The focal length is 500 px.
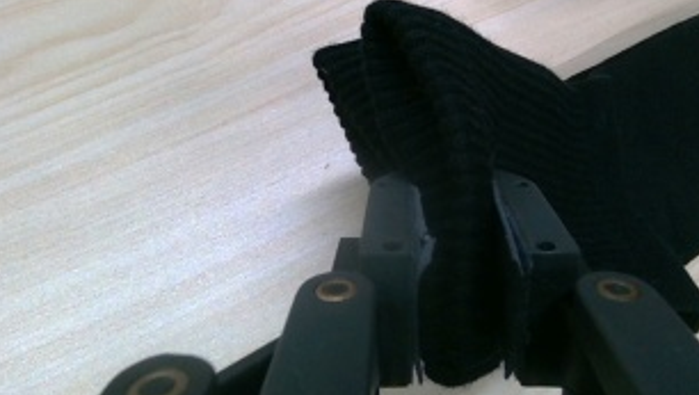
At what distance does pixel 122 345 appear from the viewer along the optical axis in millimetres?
159

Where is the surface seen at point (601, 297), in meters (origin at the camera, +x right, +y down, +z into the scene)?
(0.035, 0.014, 0.066)

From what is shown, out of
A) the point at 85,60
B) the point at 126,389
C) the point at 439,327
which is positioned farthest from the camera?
the point at 85,60

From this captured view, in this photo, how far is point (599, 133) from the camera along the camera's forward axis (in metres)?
0.177

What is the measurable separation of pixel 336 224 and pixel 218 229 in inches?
1.55

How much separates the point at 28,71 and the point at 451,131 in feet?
0.512

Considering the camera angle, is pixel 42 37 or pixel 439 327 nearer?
pixel 439 327

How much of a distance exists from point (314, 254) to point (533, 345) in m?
0.102

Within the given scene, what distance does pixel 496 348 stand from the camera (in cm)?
9.2

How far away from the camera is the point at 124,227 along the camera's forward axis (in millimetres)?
168

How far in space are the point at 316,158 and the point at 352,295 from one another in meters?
0.113

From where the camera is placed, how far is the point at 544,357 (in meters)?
0.077

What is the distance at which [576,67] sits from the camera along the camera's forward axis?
7.84 inches

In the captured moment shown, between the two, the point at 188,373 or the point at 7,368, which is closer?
the point at 188,373

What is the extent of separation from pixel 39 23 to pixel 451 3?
6.01 inches

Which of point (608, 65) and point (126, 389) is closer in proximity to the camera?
point (126, 389)

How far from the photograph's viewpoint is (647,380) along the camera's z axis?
5.2 centimetres

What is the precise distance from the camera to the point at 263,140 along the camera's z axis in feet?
0.587

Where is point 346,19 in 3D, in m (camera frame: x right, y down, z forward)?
(-0.001, -0.070, 0.194)

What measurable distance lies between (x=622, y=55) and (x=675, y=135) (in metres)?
0.040

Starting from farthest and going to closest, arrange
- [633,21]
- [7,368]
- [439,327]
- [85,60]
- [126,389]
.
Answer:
[633,21]
[85,60]
[7,368]
[439,327]
[126,389]

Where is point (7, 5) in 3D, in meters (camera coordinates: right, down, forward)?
(-0.118, -0.067, 0.182)

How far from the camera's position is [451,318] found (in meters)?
0.090
